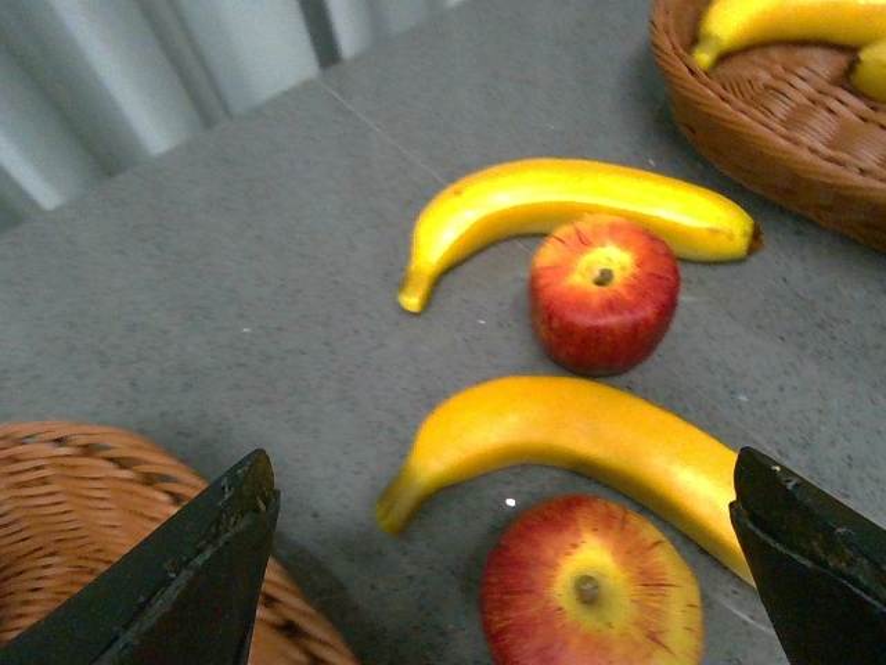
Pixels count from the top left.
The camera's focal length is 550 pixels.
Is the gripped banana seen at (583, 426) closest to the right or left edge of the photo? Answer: right
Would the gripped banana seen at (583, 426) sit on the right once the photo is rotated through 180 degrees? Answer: no
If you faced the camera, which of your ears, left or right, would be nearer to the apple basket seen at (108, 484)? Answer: right
